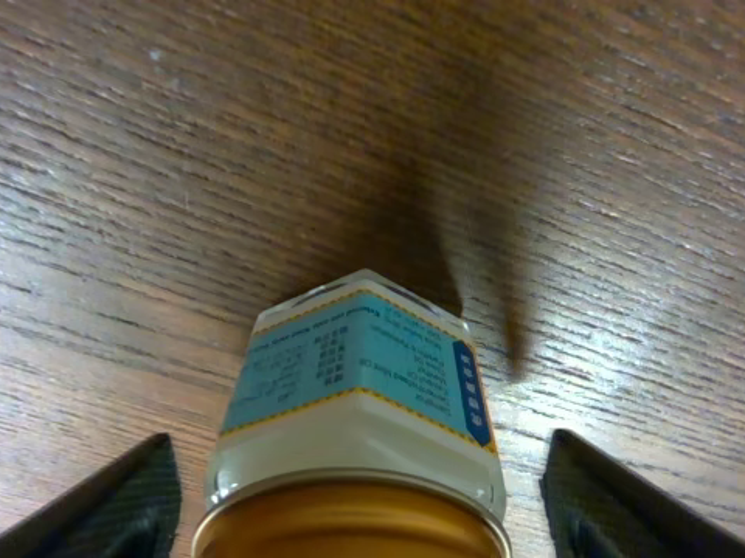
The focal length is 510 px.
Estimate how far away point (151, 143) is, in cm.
8.0
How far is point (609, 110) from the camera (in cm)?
7.6
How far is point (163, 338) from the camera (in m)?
0.10
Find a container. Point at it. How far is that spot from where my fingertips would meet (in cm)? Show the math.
Where the fingertips would meet: at (361, 457), depth ≈ 9.5 cm
Container: at (356, 471), depth ≈ 5.5 cm
Forward = object depth - fingertip depth = 5.5 - 9.5 = -4.0 cm
Right of the fingertips ≈ 0.0 cm
Down from the fingertips ≈ -1.3 cm
Straight-line distance = √(forward² + right² + down²) = √((-4.0)² + 0.0² + (-1.3)²) = 4.2 cm
